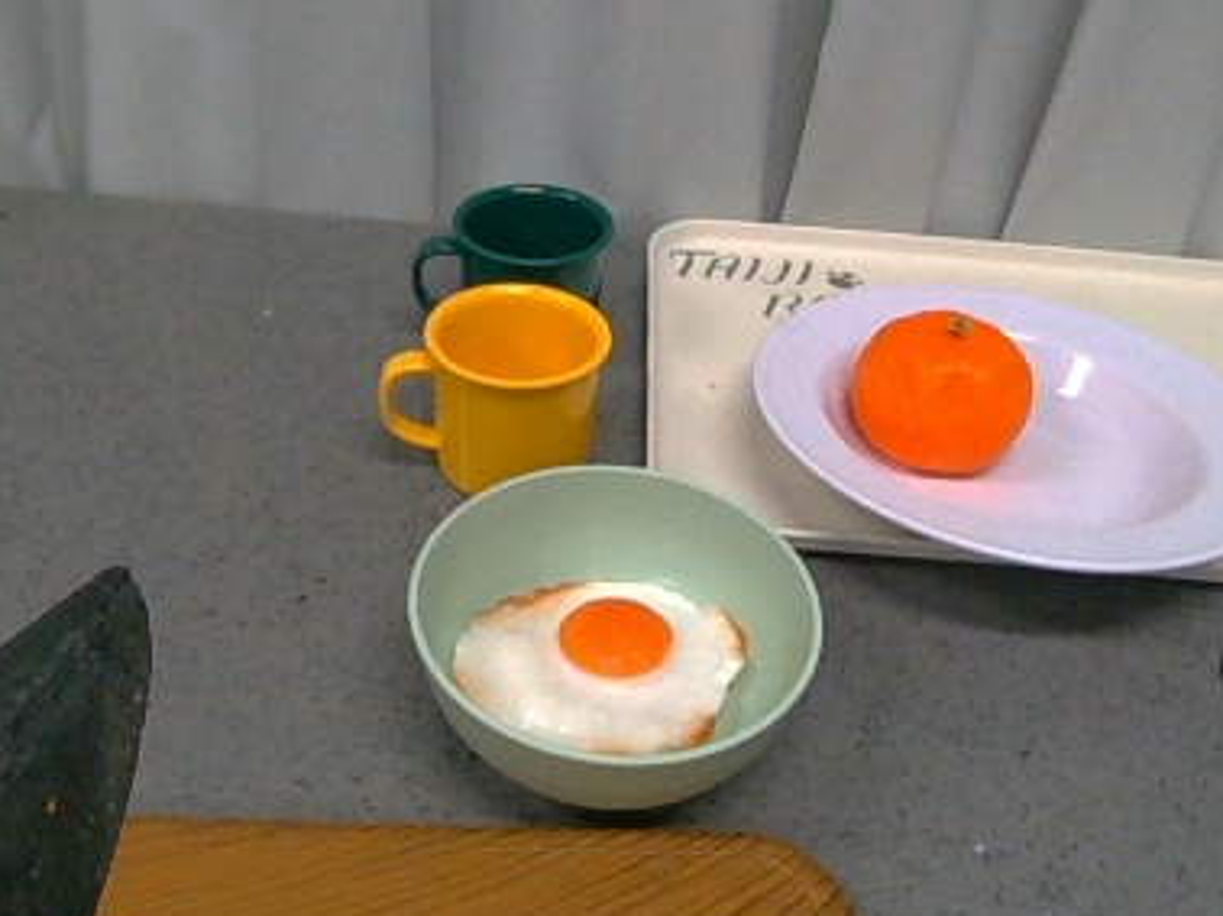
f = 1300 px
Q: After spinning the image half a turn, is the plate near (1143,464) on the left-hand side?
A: Yes.
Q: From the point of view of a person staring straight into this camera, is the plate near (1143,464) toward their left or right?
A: Left.
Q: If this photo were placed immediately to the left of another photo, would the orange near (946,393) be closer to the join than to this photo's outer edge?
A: Yes.
